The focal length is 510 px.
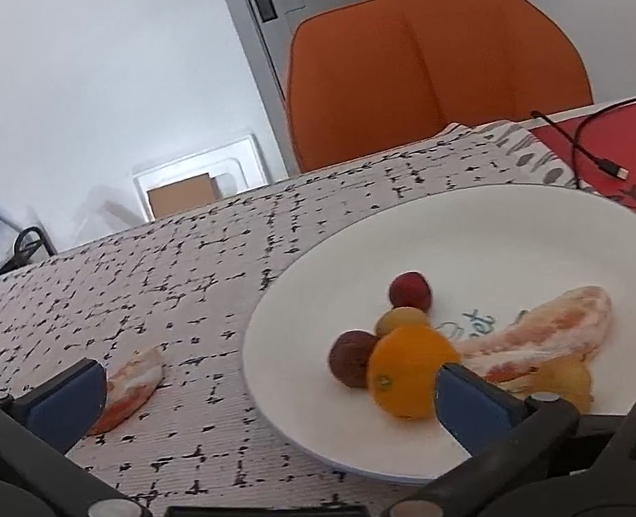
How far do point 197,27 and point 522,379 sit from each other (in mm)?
1641

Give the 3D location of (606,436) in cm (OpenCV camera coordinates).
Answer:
(5.2, 3.2, 7.8)

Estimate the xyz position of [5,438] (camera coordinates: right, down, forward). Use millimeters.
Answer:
(-49, 29, 67)

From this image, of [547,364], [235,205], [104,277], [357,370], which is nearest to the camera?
[547,364]

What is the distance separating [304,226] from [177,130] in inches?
56.18

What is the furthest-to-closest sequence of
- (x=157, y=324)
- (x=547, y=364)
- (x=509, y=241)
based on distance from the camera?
(x=157, y=324) > (x=509, y=241) > (x=547, y=364)

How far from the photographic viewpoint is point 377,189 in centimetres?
42.7

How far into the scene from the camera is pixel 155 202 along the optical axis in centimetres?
175.9

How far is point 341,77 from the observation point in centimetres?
71.0

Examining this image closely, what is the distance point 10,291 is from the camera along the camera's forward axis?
0.514 m

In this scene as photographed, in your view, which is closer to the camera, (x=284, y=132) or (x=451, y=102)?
(x=451, y=102)

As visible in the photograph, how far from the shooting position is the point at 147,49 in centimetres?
156.3

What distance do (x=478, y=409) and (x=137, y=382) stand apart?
0.222 metres

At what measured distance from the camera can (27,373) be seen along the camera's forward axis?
12.91 inches

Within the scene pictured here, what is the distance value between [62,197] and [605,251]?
1935 millimetres

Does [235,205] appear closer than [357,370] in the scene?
No

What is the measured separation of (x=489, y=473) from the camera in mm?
67

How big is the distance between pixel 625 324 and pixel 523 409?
0.139 m

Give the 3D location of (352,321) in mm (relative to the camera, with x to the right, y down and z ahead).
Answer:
(18, 33, 269)

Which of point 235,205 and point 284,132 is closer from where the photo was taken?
point 235,205

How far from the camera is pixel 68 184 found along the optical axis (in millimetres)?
1771

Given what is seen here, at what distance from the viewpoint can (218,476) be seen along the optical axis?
0.213 meters

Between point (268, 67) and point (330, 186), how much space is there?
126.4cm
